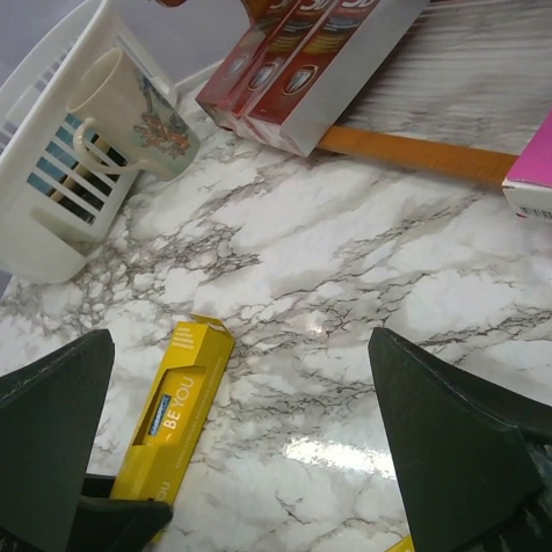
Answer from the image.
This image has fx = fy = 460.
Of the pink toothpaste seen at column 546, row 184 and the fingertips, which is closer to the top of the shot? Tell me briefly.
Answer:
The pink toothpaste seen at column 546, row 184 is nearer the top of the shot than the fingertips.
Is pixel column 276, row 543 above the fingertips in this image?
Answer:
no
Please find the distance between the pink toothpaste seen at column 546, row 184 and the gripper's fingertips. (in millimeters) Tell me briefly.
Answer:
roughly 173 millimeters
